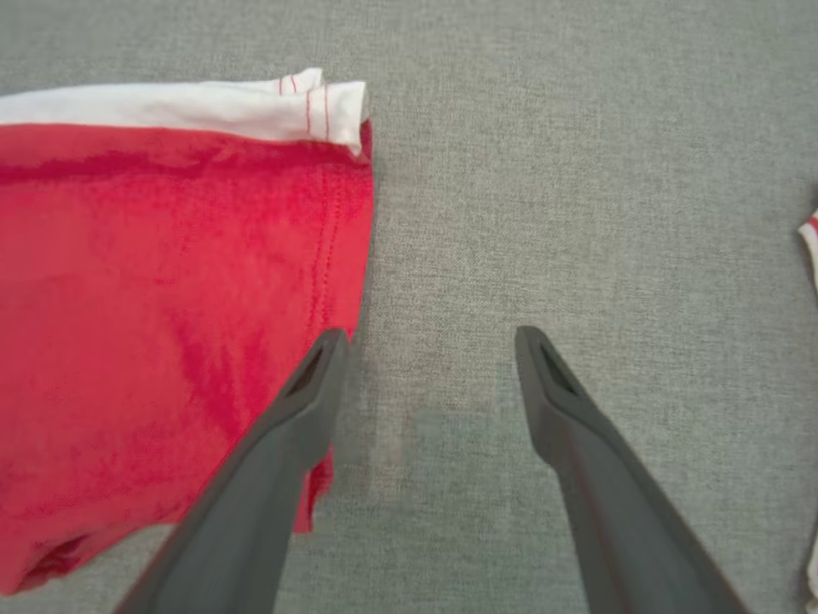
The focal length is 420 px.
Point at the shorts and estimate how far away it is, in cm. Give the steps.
Location: (100, 324)
Opposite edges: (121, 84), (121, 540)
Apparent size = 540 - 84 = 456 px
Actual size ≈ 14.5 cm
Distance = focal length × actual size / apparent size = 420 × 14.5 / 456 = 13.4 cm
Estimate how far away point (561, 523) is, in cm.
14.1
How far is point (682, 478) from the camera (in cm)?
14.4
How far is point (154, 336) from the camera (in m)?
0.139
